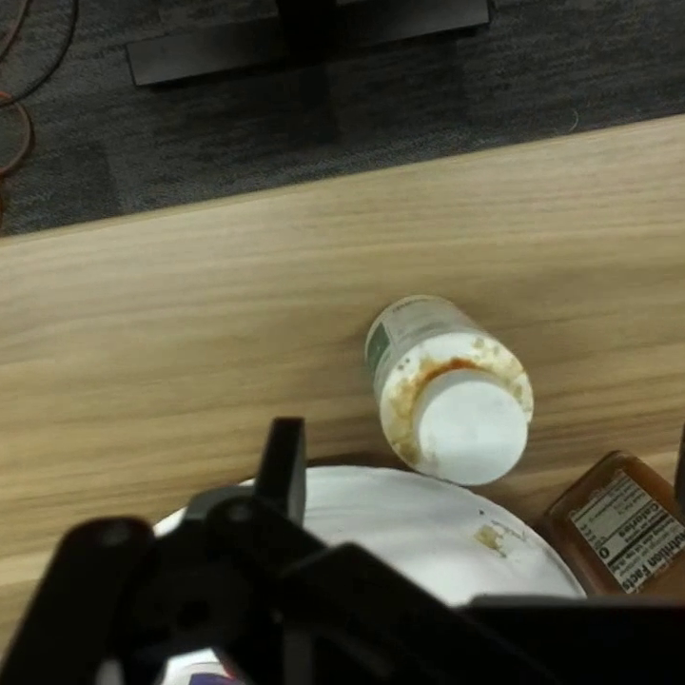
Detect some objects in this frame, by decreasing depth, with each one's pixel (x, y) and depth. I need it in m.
black monitor stand: [303, 31], 1.163 m
white plate: [457, 544], 0.259 m
white bottle: [456, 404], 0.166 m

